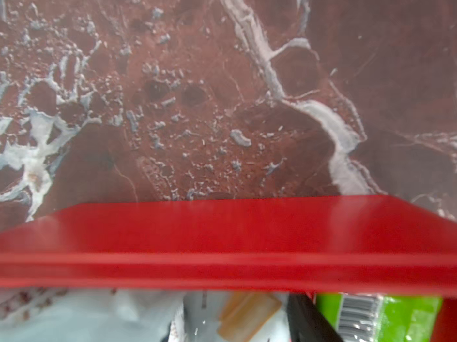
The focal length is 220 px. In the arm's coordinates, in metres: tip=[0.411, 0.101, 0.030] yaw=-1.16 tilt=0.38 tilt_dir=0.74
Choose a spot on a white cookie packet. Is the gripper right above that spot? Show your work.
White cookie packet: at (235, 339)
Going straight down, the gripper lands at: (229, 301)
Offset right in the picture ≈ 0.003 m
Offset up in the picture ≈ -0.013 m
Picture right, in the arm's axes = (cos(yaw), sin(yaw)) = (cos(-1.16), sin(-1.16)) = (0.399, -0.917)
Picture up, in the arm's axes = (-sin(yaw), cos(yaw)) = (0.917, 0.399)
Move = offset right × picture right + offset up × picture up = 0.003 × (0.399, -0.917) + (-0.013) × (0.917, 0.399) = (-0.011, -0.008) m
New position = tip + move = (0.411, 0.101) + (-0.011, -0.008) = (0.400, 0.093) m
Length of the move = √((-0.011)² + (-0.008)²) = 0.014 m
Lined up (within 0.02 m)? 0.014 < 0.02, so yes
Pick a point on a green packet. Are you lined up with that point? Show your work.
Green packet: at (395, 329)
Going straight down, the gripper lands at: (229, 301)
Offset right in the picture ≈ 0.067 m
Offset up in the picture ≈ -0.005 m
Picture right, in the arm's axes = (cos(yaw), sin(yaw)) = (cos(-1.16), sin(-1.16)) = (0.399, -0.917)
Picture up, in the arm's axes = (-sin(yaw), cos(yaw)) = (0.917, 0.399)
Move = offset right × picture right + offset up × picture up = 0.067 × (0.399, -0.917) + (-0.005) × (0.917, 0.399) = (0.022, -0.063) m
New position = tip + move = (0.411, 0.101) + (0.022, -0.063) = (0.433, 0.038) m
Length of the move = √(0.022² + (-0.063)²) = 0.067 m
Lined up (within 0.02 m)? 0.067 ≥ 0.02, so no
